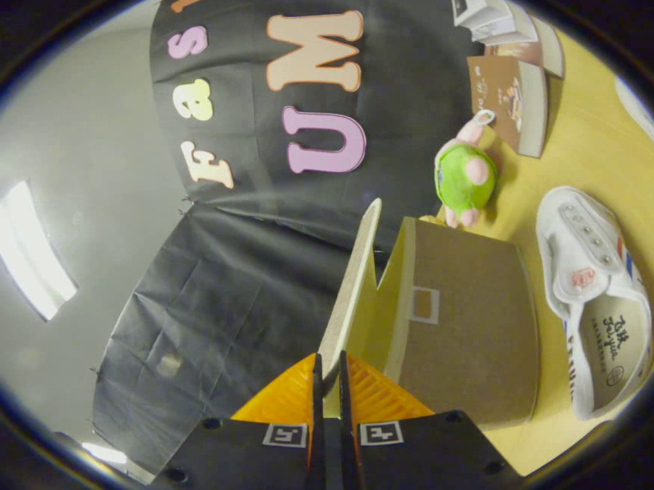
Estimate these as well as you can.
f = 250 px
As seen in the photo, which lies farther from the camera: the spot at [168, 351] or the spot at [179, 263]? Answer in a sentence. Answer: Of the spot at [168, 351] and the spot at [179, 263], the one with the larger depth is the spot at [179, 263].
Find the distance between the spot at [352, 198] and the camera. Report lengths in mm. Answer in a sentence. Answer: The camera's distance to the spot at [352, 198] comes out to 1019 mm.
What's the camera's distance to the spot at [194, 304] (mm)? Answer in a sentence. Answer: The camera's distance to the spot at [194, 304] comes out to 1012 mm.
